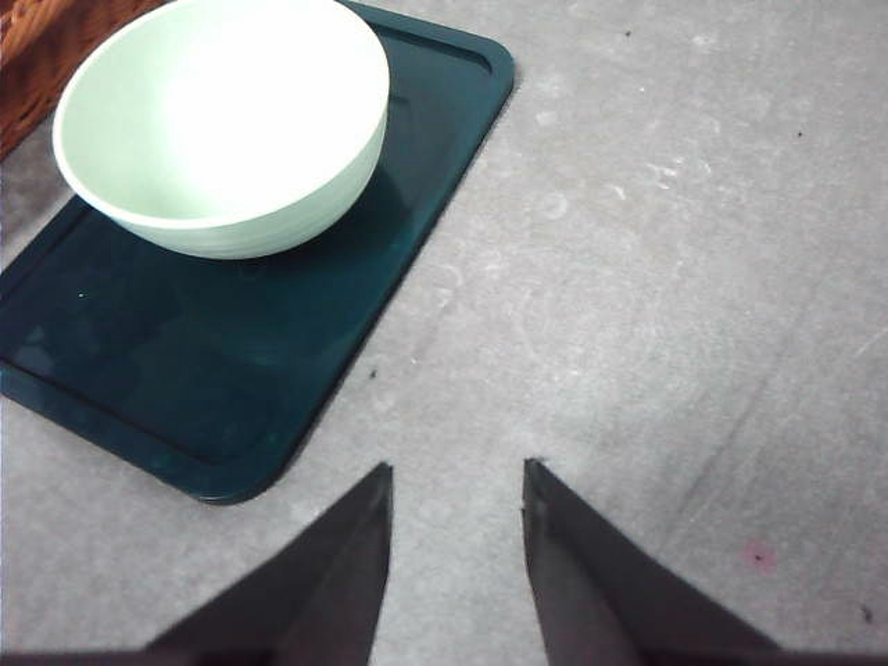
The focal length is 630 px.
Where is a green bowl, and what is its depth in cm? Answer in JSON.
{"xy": [222, 125], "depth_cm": 29.6}
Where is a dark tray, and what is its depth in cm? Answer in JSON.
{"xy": [167, 376], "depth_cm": 25.8}
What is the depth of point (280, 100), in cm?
29.8
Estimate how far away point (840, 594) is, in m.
0.215
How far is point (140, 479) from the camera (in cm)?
24.2
